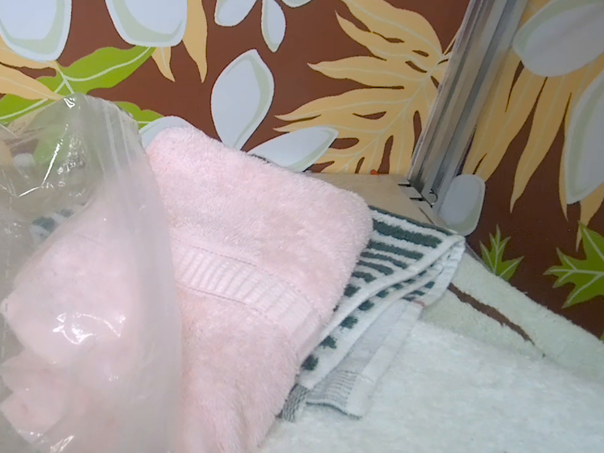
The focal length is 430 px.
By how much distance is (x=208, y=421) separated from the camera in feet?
0.48

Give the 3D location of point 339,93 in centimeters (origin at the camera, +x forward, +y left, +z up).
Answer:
(50.7, -3.2, 12.9)

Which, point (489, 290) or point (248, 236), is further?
point (489, 290)

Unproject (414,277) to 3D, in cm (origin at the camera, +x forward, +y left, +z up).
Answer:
(26.8, -5.8, -2.8)

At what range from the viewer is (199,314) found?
189 millimetres

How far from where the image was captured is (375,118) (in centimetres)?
53.4

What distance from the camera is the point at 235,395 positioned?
157 mm

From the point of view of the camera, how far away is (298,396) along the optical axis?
0.606 feet

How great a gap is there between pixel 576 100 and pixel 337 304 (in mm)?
305

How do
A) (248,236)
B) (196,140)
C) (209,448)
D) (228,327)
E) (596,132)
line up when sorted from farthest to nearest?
(596,132)
(196,140)
(248,236)
(228,327)
(209,448)

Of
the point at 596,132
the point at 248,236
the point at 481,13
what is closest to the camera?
the point at 248,236

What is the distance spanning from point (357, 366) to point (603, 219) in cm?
27.4

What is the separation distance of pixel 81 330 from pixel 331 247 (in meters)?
0.13

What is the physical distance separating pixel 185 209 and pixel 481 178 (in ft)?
1.21

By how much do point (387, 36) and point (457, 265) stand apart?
0.28 meters

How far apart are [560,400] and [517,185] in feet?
1.00

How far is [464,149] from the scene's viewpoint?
54.7cm

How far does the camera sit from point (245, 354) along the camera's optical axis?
169 millimetres

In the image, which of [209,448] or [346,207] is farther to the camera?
[346,207]

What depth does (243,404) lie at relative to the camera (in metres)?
0.16

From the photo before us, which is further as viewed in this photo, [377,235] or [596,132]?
[596,132]

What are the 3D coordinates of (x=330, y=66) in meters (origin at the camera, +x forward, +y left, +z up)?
(0.489, -0.021, 0.150)

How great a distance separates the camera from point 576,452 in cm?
18.5
